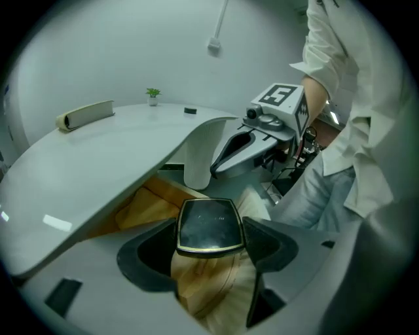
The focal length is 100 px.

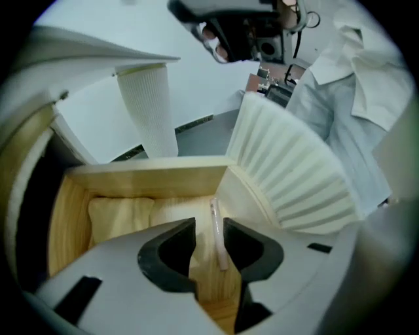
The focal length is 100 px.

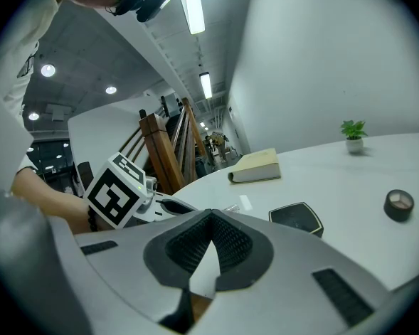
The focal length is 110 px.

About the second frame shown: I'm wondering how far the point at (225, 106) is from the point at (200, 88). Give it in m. Around 0.546 metres
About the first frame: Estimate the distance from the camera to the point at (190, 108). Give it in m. Around 0.340 metres
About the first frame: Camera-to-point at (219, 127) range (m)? Around 0.689 metres
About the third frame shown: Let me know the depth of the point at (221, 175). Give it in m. Around 0.508 metres
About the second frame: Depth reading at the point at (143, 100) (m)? Around 0.418 metres
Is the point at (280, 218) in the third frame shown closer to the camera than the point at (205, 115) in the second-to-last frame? Yep
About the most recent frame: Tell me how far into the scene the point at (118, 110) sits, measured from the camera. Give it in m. Around 2.023 metres
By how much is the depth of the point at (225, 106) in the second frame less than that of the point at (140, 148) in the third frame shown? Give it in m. 1.267 metres
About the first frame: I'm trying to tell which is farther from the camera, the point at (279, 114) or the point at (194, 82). The point at (194, 82)
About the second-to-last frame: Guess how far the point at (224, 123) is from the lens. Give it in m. Around 1.317 metres
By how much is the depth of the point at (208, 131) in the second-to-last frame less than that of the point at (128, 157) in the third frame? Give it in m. 0.925 metres
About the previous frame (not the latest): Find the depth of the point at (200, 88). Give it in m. Around 0.890 metres
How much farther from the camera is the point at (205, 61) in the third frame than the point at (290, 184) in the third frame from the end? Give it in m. 0.587 metres
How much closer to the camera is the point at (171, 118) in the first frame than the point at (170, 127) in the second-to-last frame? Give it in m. 0.429 metres
